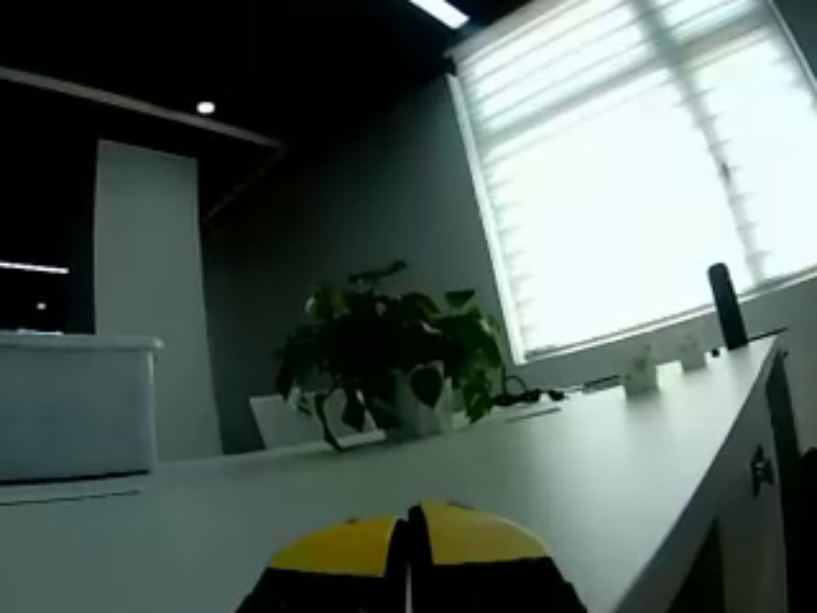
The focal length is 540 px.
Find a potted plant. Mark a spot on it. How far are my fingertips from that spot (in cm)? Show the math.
Where the fingertips would meet: at (399, 455), depth ≈ 12.4 cm
Potted plant: at (379, 348), depth ≈ 93.4 cm
Ahead = object depth - fingertip depth = 93.4 - 12.4 = 81.0 cm
Right of the fingertips ≈ -5.2 cm
Down from the fingertips ≈ 12.5 cm
Straight-line distance = √(ahead² + right² + down²) = √(81.0² + (-5.2)² + 12.5²) = 82.1 cm
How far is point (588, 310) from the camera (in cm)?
237.4
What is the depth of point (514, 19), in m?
2.756
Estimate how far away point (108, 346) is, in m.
0.806
